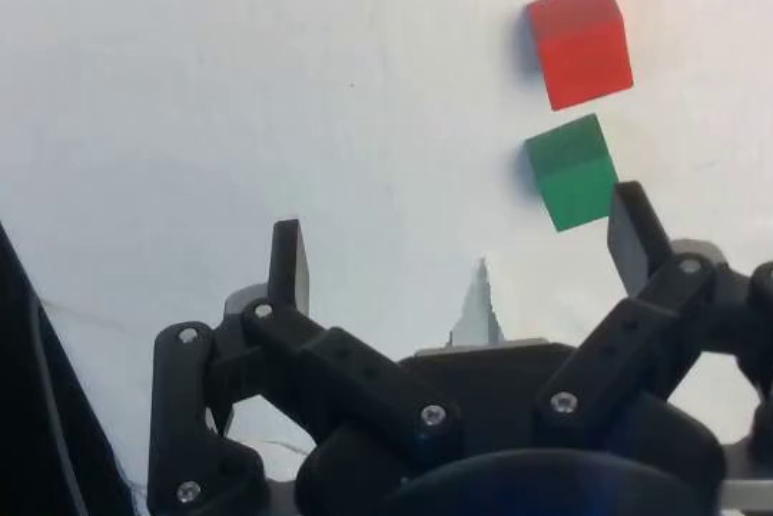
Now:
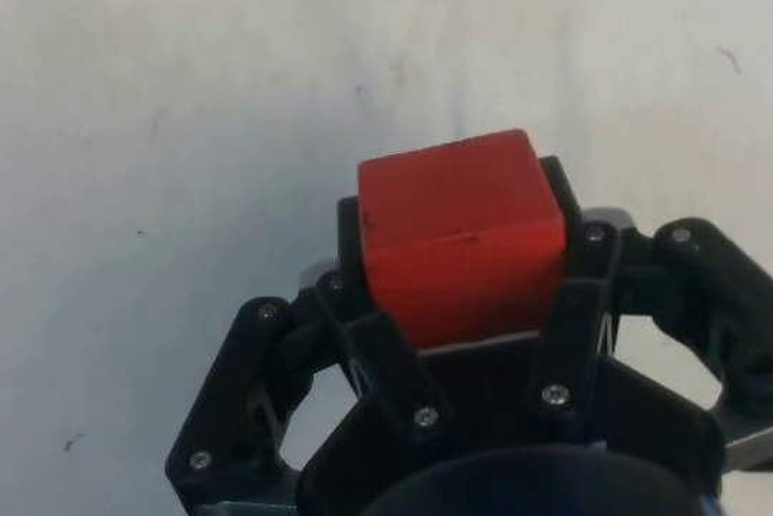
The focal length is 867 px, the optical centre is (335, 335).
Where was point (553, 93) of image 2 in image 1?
[635, 0]
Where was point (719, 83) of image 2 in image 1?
out of view
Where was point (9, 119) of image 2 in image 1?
[282, 11]
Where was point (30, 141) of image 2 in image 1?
[293, 25]
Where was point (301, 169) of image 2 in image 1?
[463, 46]
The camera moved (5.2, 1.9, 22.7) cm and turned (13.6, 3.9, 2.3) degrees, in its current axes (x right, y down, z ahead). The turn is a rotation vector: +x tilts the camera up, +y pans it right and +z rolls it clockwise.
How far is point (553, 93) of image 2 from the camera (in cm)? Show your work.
In image 1: (635, 0)
Lens distortion: small
Without the rotation = (635, 0) rotated by (-13.6, -3.9, -2.3) degrees = (546, 215)
Disparity in y = 215 − 93 = 122 px
Pixels from centre = 215 − 335 = -120 px
Depth = (focal length × move down − pixels from centre × move ahead) ÷ disparity = (867 × 1.9 − (-120) × 22.7) ÷ 122 = (1647.3 − (-2724)) ÷ 122 = 4371.3 ÷ 122 = 35.8 cm
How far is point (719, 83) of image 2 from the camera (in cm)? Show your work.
In image 1: out of view, so can't triangulate
Estimated depth ≈ 35.0 cm
